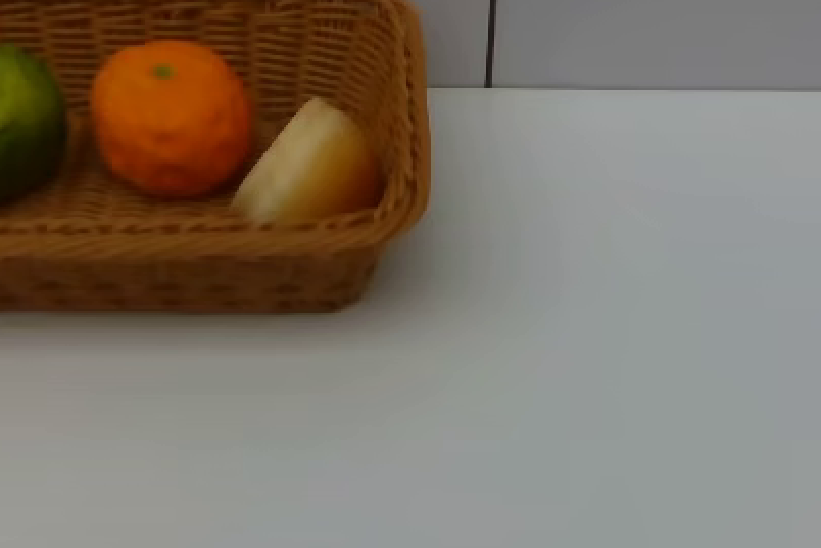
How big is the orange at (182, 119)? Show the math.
Actual span: about 7.1 cm
Edge pixels: (92, 119), (252, 119)
Span in pixels = 252 - 92 = 160 px
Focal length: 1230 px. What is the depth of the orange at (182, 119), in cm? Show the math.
Distance = focal length * actual span / span in pixels = 1230 * 7.1 / 160 = 54.6 cm
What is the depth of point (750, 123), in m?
0.66
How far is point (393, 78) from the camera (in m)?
0.57
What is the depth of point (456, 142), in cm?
64.6
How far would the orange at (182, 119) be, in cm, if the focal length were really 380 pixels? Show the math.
Distance = focal length * actual span / span in pixels = 380 * 7.1 / 160 = 16.9 cm
